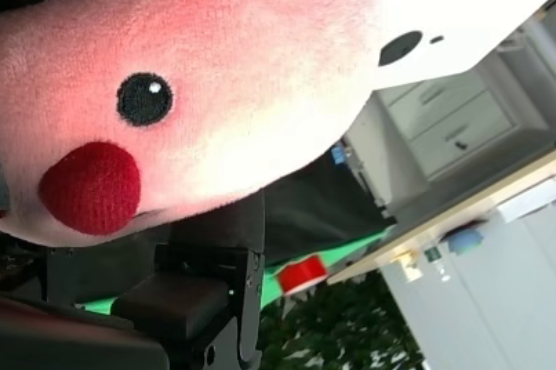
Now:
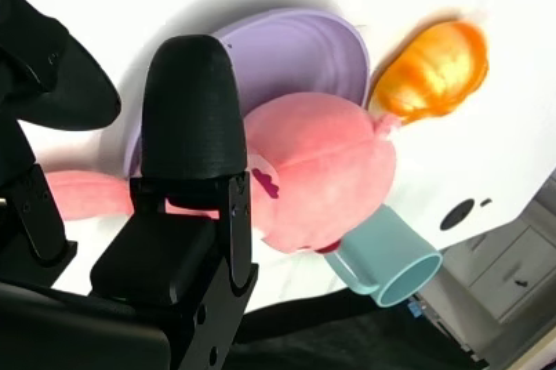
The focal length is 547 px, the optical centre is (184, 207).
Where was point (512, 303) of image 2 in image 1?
[446, 163]
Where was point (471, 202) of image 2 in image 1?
[417, 35]
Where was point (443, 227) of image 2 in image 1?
[381, 61]
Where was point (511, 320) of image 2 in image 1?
[439, 180]
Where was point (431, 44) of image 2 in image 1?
out of view
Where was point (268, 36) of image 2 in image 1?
out of view
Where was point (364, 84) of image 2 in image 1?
out of view
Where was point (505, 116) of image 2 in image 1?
out of view
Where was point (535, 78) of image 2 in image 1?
out of view
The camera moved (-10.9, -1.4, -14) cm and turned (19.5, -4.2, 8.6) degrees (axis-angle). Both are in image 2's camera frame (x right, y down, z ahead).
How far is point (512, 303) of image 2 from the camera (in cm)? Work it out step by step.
Match in image 1: (446, 163)
Lens distortion: small
Corrected for the turn = (446, 163) rotated by (-19.5, 4.2, -8.6) degrees = (507, 309)
Shift in y = 309 - 303 = 6 px, too small to triangulate
Depth ≈ 198.2 cm
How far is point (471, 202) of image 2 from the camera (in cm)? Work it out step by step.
Match in image 1: (417, 35)
Lens distortion: small
Corrected for the turn = (417, 35) rotated by (-19.5, 4.2, -8.6) degrees = (437, 189)
Shift in x = 437 - 471 = -34 px
Pixels from centre = 437 - 184 = 253 px
Depth = (focal length * move right - pixels from centre * move ahead) / shift = (547 * (-10.9) - 253 * (-14)) / (-34) = (-5962.3 - (-3542)) / (-34) = -2420.3 / (-34) = 71.2 cm
